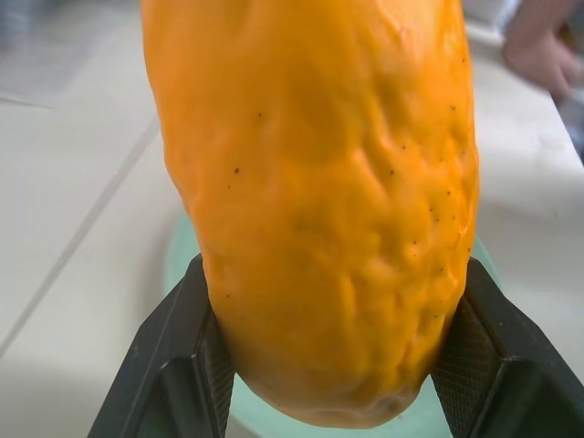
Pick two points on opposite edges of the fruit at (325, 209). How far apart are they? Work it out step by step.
Real size ~ 5.0 cm
Edge pixels: (190, 217), (477, 202)
Apparent size = sqrt((477 - 190)**2 + (217 - 202)**2) = 287 px
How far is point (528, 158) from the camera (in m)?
0.376
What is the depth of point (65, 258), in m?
0.209
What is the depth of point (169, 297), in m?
0.070
